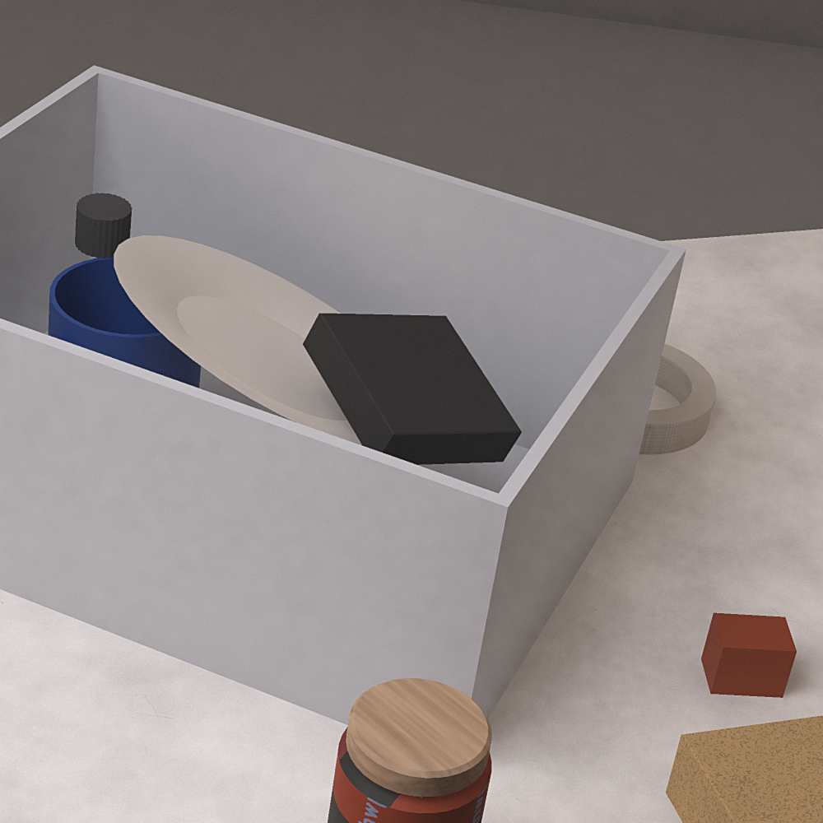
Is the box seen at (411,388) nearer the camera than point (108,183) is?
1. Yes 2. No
1
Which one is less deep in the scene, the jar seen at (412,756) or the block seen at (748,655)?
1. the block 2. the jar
2
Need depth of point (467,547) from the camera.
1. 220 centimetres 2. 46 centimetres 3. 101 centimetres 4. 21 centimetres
3
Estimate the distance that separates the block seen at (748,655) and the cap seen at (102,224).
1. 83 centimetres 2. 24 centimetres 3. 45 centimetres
3
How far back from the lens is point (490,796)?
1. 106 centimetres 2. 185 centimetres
1
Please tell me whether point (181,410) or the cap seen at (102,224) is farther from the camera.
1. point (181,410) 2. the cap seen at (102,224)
2
